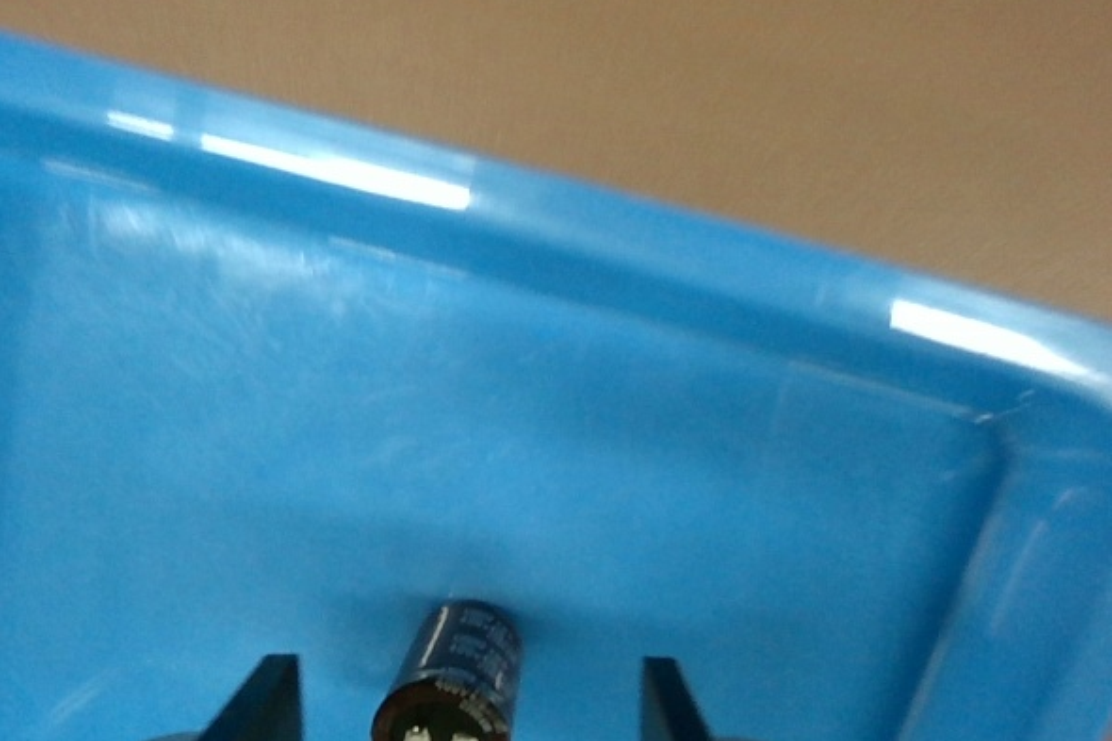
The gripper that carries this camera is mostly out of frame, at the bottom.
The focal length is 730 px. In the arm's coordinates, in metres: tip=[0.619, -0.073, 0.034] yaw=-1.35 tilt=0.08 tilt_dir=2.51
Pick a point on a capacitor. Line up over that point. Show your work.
Capacitor: at (443, 719)
Spot straight below the gripper: (469, 710)
Offset right in the picture ~ -0.003 m
Offset up in the picture ~ 0.004 m
Picture right, in the arm's axes = (cos(yaw), sin(yaw)) = (cos(-1.35), sin(-1.35)) = (0.219, -0.976)
Picture up, in the arm's axes = (-sin(yaw), cos(yaw)) = (0.976, 0.219)
Move = offset right * picture right + offset up * picture up = -0.003 * (0.219, -0.976) + 0.004 * (0.976, 0.219) = (0.003, 0.004) m
Target = tip + move = (0.619, -0.073) + (0.003, 0.004) = (0.622, -0.069) m
Distance to move = sqrt(0.003**2 + 0.004**2) = 0.005 m
Lined up already (within 0.02 m)? 0.005 < 0.02, so yes
